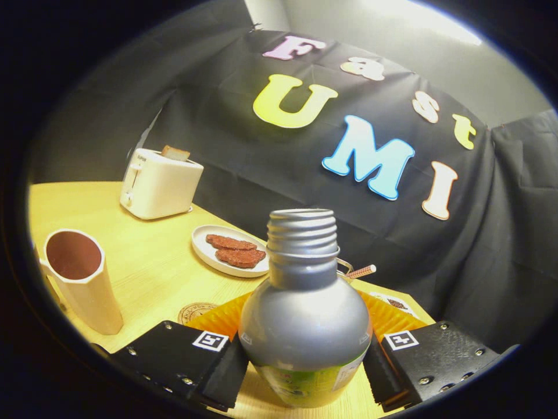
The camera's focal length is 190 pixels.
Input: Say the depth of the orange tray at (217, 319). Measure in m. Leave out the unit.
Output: 0.090
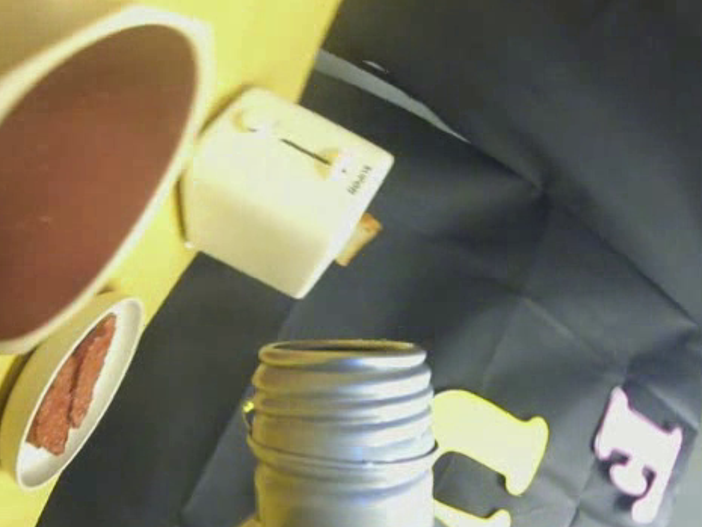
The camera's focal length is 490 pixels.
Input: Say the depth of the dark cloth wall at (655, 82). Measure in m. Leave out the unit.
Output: 0.694
